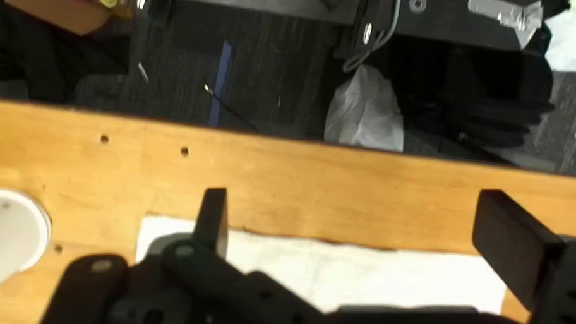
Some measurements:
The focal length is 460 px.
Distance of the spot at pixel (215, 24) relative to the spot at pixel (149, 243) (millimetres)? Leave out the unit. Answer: 917
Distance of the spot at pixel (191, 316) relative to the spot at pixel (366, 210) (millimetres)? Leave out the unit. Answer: 377
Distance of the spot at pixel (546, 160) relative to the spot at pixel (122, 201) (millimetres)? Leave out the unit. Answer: 1220
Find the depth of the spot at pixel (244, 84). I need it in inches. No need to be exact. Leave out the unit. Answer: 52
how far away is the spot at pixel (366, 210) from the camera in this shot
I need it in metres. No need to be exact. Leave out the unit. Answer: 0.48
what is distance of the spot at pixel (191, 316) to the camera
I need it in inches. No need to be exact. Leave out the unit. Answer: 5
